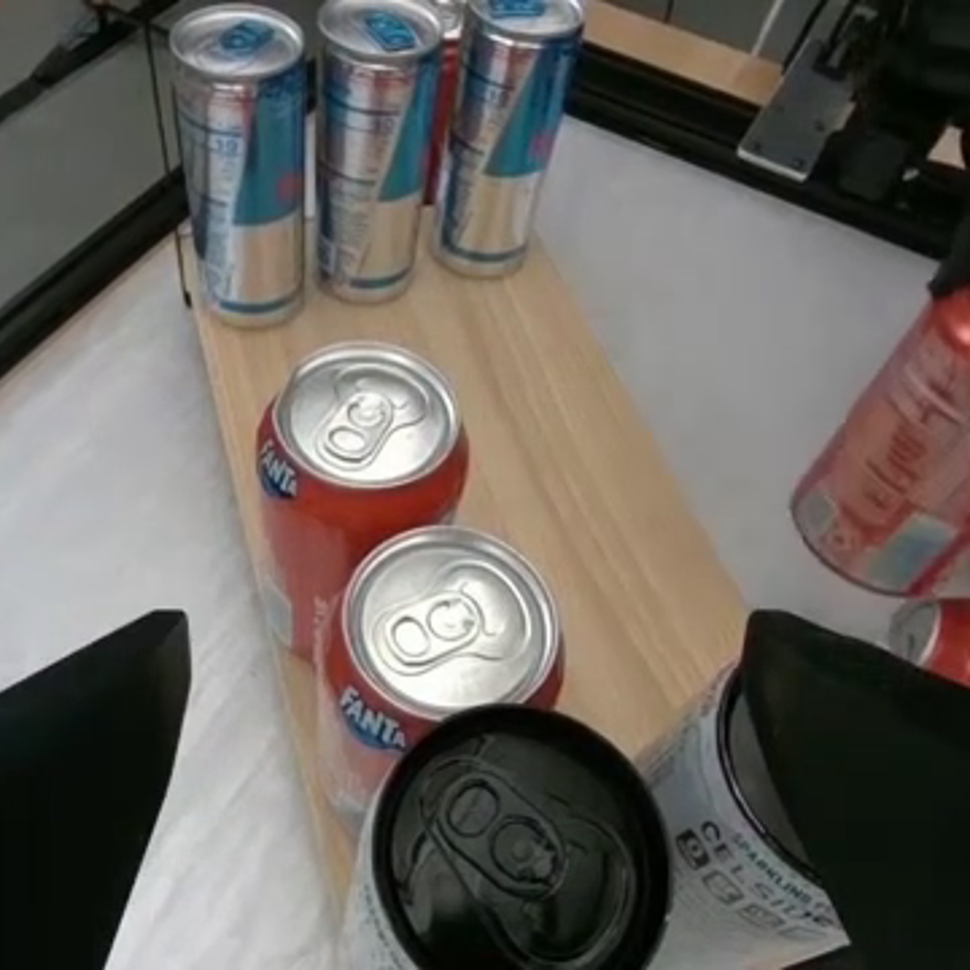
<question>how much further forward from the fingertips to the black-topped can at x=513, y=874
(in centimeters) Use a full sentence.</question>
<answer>Projected onto the approach axis, the distance from the fingertips to the black-topped can at x=513, y=874 comes to 2.4 cm.</answer>
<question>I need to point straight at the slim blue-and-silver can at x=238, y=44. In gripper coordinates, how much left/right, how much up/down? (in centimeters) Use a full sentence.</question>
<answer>Aligning the claw with the slim blue-and-silver can at x=238, y=44 in the tool frame takes 6.6 cm to the left and 10.4 cm up.</answer>
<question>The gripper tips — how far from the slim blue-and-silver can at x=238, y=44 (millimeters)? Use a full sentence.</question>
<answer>The distance from the fingertips to the slim blue-and-silver can at x=238, y=44 is 305 mm.</answer>
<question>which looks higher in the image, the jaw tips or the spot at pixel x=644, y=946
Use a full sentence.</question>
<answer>In the image, the jaw tips appear higher than the spot at pixel x=644, y=946.</answer>
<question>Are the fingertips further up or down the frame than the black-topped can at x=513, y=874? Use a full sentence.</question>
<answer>The fingertips are further up in the frame.</answer>
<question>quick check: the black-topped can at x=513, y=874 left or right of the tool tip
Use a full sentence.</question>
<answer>To line up with the black-topped can at x=513, y=874, the gripper must shift right.</answer>
